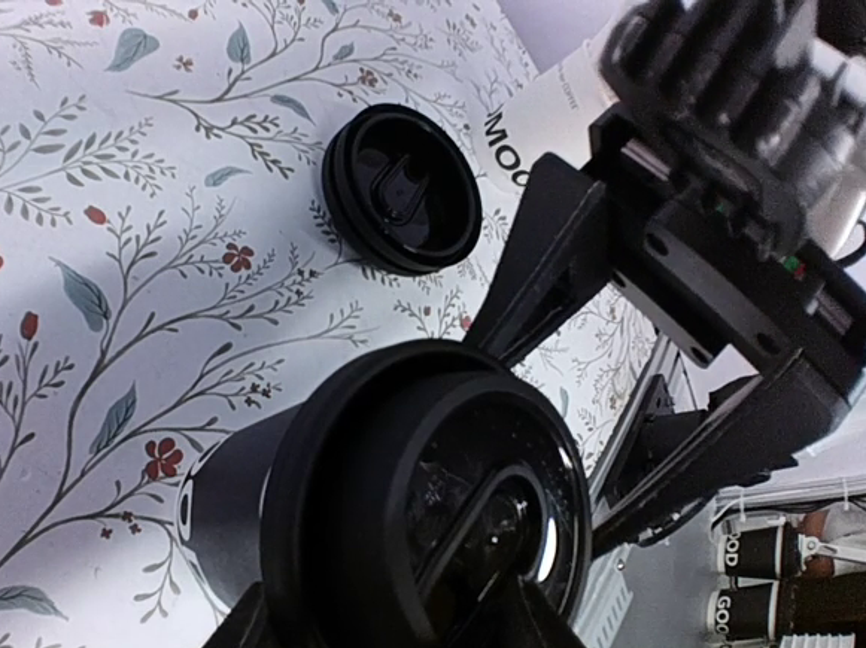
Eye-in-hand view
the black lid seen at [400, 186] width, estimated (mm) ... 87
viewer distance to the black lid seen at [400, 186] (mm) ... 255
